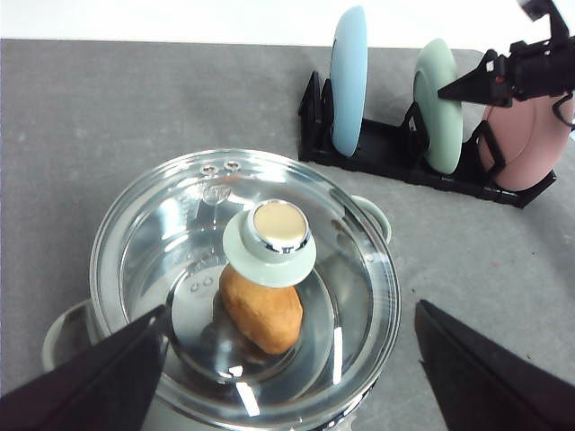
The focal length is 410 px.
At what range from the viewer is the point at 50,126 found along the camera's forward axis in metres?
0.529

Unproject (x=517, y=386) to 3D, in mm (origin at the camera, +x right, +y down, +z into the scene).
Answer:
(42, 33, 79)

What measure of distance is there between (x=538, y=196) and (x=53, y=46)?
858 millimetres

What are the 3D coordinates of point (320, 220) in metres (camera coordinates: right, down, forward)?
(0.022, 0.006, 0.416)

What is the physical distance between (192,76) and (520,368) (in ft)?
2.233

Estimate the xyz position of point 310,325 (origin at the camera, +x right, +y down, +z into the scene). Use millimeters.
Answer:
(12, 115, 423)

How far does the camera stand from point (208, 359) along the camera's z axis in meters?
0.375

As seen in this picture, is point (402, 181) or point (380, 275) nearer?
point (380, 275)

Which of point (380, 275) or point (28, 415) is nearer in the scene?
point (28, 415)

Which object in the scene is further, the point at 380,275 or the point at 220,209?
the point at 220,209

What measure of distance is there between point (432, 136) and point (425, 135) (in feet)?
0.084

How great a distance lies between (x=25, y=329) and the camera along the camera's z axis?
37.9 centimetres

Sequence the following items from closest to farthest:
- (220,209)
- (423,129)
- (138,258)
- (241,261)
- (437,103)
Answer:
(241,261)
(138,258)
(220,209)
(437,103)
(423,129)

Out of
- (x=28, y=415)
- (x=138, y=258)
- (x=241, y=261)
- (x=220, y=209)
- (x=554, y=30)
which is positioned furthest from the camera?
(x=554, y=30)

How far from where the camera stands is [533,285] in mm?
614

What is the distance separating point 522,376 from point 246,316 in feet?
0.969

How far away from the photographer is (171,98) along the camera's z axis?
2.061 ft

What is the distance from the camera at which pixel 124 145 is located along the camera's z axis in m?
0.544

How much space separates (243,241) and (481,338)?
0.208 meters

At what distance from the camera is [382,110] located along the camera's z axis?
0.779 metres

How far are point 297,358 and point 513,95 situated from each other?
1.347ft

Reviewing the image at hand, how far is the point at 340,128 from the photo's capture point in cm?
55.9

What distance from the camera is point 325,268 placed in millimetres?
441
